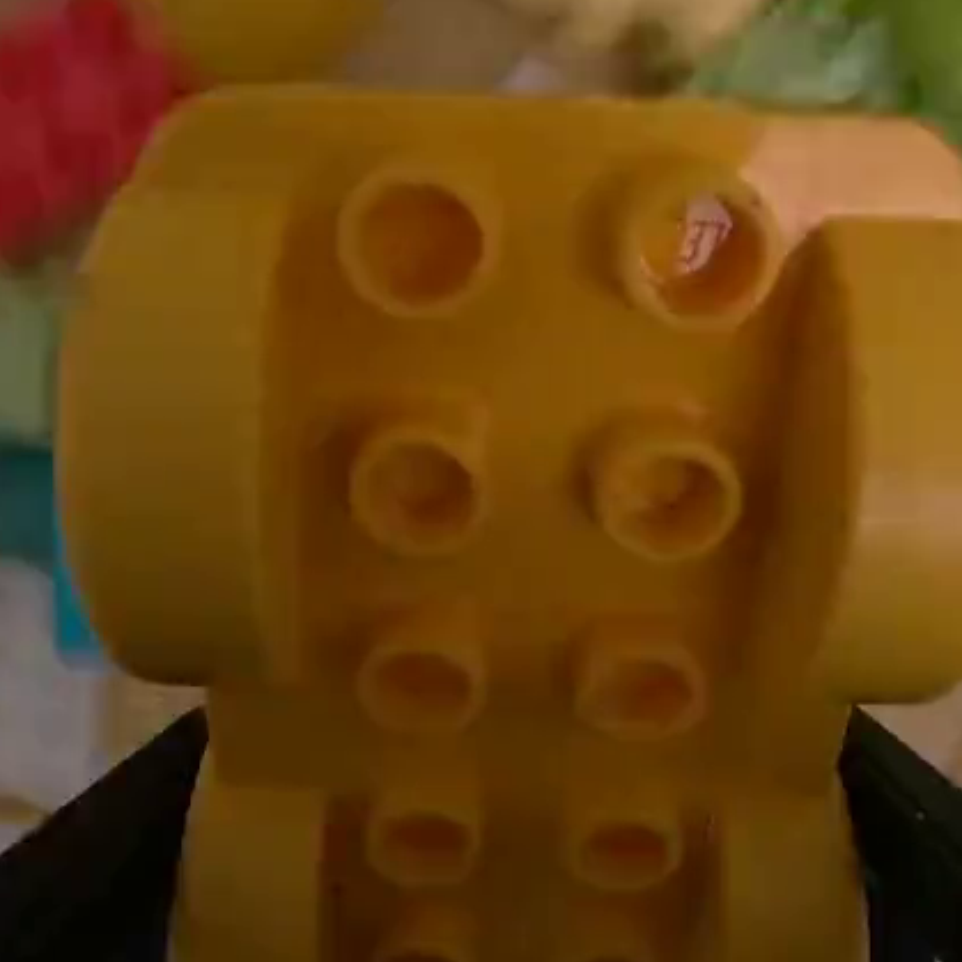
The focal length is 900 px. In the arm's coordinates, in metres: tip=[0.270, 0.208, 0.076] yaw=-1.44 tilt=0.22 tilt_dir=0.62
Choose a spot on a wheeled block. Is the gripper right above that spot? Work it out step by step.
Wheeled block: at (538, 409)
Going straight down, the gripper lands at: (517, 754)
Offset right in the image ≈ 0.004 m
Offset up in the image ≈ 0.044 m
Image right, in the arm's axes = (cos(yaw), sin(yaw)) = (cos(-1.44), sin(-1.44)) = (0.130, -0.991)
Image up, in the arm's axes = (-sin(yaw), cos(yaw)) = (0.991, 0.130)
Move = offset right · image right + offset up · image up = 0.004 · (0.130, -0.991) + 0.044 · (0.991, 0.130) = (0.044, 0.002) m
Goal = tip + move = (0.270, 0.208) + (0.044, 0.002) = (0.314, 0.210) m
Length of the move = √(0.044² + 0.002²) = 0.044 m
Lined up (within 0.02 m)? 0.044 ≥ 0.02, so no
